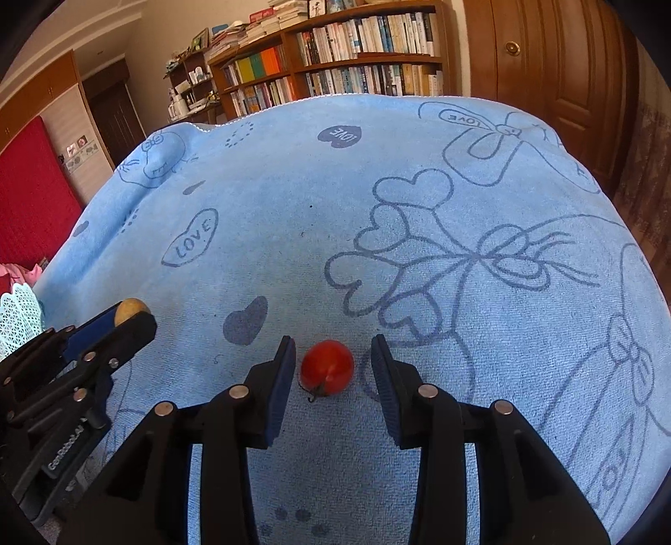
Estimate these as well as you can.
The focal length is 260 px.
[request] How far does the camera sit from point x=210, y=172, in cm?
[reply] Maybe 32.4 cm.
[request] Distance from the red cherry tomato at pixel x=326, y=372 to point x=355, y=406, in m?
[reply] approx 0.026 m
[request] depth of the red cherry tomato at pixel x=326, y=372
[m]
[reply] It's about 0.112 m away.
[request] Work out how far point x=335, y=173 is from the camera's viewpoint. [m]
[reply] 0.250 m, roughly.
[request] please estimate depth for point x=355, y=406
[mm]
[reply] About 116 mm.
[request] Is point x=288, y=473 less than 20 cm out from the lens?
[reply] Yep
